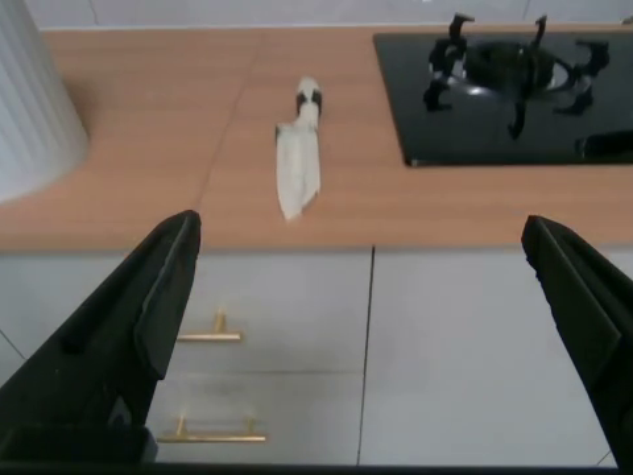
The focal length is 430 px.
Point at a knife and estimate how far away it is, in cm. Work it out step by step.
Location: (297, 149)
Endpoints: (275, 148), (318, 149)
Apparent size = √((318 - 275)² + (149 - 148)²) = 43 px
Actual size ≈ 4.1 cm
Depth = focal length · actual size / apparent size = 430 · 4.1 / 43 = 41.0 cm
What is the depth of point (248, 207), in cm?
35.9
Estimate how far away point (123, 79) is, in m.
0.581
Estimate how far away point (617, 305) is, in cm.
8.8
